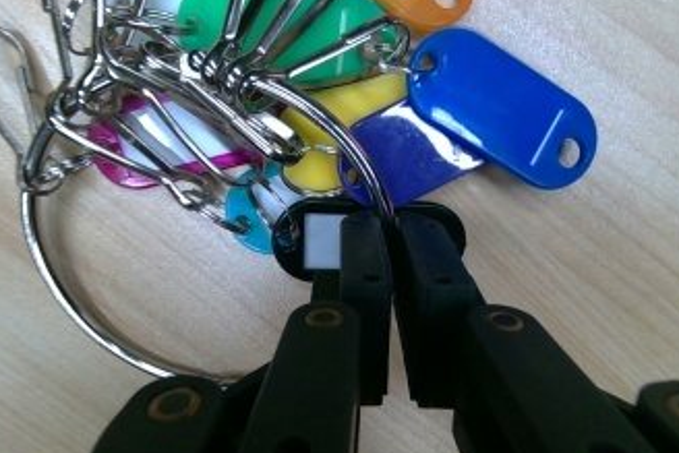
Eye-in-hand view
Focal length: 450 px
If the black tag at 319,238 is struck on the side facing away from the blue tag at 504,110, which way does it get knocked from the camera's view, left or right?
Answer: right
If this photo were rotated a full 360 degrees, would the black tag at 319,238 end up to the left or right of the blue tag at 504,110?
Answer: left
